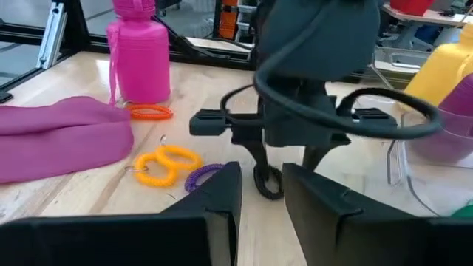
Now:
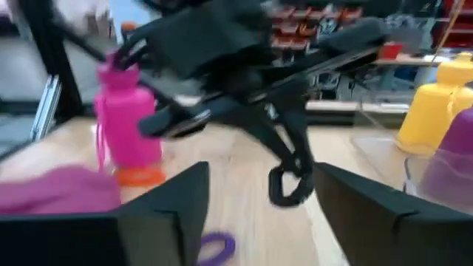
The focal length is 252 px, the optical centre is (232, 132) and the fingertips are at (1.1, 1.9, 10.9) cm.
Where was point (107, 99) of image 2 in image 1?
[121, 30]
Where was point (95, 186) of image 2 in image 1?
[108, 117]
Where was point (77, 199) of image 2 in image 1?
[91, 128]
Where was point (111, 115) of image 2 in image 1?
[124, 48]
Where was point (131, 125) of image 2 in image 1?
[144, 60]
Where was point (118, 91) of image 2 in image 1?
[133, 23]
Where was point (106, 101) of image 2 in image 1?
[120, 32]
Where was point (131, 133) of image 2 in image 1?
[144, 69]
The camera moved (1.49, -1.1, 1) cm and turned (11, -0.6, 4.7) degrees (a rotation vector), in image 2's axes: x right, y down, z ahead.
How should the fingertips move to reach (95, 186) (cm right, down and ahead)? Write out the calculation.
Same point in image 1: (108, 117)
Lens distortion: small
Corrected for the turn = (108, 117) rotated by (-11, 0.6, -4.7) degrees = (111, 176)
Disparity in x = 111 − 95 = 16 px
Pixels from centre = 111 − 232 = -121 px
Depth = (focal length × move right − pixels from centre × move ahead) ÷ disparity = (252 × 1.49 − (-121) × 1) ÷ 16 = (375.48 − (-121)) ÷ 16 = 496.48 ÷ 16 = 31.0 cm
Right of the camera ≈ -17.0 cm
Down from the camera ≈ 6.8 cm
From the fingertips = (right, down, depth) − fingertips = (-17.0, 6.8, 31.0) − (1.1, 1.9, 10.9) = (-18.1, 4.9, 20.1) cm
Between the fingers? no
